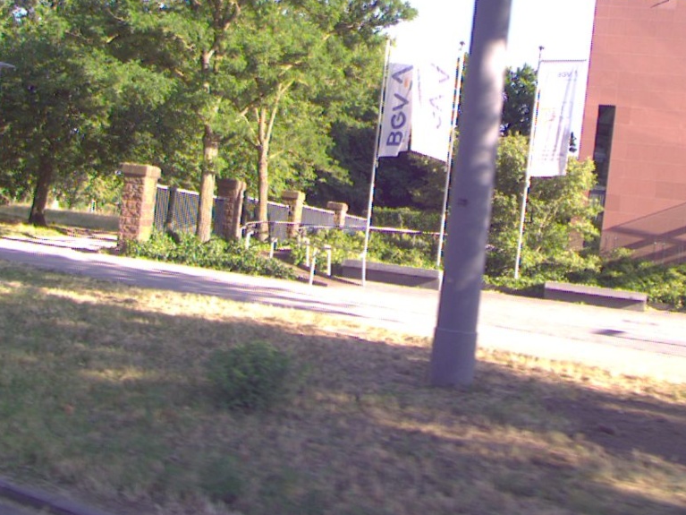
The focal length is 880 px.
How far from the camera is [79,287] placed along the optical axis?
14.2 meters

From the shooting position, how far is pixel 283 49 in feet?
75.9

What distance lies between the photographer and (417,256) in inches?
1018

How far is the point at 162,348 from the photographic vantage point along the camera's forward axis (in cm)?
893

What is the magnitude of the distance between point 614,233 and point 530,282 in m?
16.9

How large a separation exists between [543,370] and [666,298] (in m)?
15.4

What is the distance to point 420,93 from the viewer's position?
2429 centimetres

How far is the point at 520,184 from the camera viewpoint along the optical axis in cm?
2594

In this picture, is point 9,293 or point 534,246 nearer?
point 9,293

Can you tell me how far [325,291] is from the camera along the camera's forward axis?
18111mm

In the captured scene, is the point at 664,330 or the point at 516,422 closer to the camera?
the point at 516,422

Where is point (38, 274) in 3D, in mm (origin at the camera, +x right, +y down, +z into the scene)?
(-5230, 281, 15491)

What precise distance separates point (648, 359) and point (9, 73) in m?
21.0

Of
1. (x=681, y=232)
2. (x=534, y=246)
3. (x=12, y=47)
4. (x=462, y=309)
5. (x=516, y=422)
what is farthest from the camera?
(x=681, y=232)

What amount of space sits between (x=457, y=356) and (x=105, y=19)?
52.0ft

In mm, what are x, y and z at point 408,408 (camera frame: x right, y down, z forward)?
(535, 1183, 7159)

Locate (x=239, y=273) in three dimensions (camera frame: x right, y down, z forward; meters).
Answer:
(-2.36, 0.35, 20.38)

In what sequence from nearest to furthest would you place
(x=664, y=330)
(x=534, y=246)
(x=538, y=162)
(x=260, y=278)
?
(x=664, y=330) → (x=260, y=278) → (x=538, y=162) → (x=534, y=246)

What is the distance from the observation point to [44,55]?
2387cm

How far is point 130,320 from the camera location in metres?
10.8

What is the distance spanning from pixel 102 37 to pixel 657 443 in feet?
58.2

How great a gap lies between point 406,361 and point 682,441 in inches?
137

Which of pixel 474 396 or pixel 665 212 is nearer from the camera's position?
pixel 474 396
